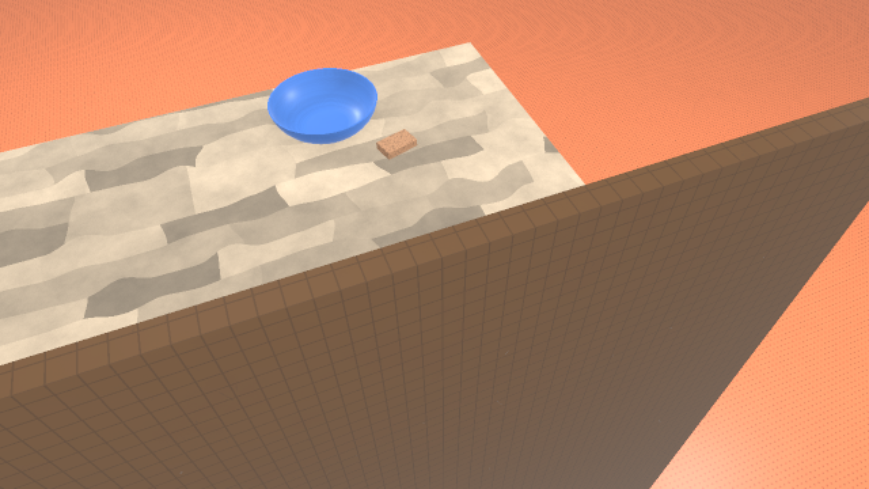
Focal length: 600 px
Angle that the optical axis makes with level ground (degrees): 50°
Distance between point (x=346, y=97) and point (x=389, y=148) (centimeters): 15.5 centimeters
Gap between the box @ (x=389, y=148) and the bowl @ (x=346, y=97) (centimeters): 3.1 centimeters
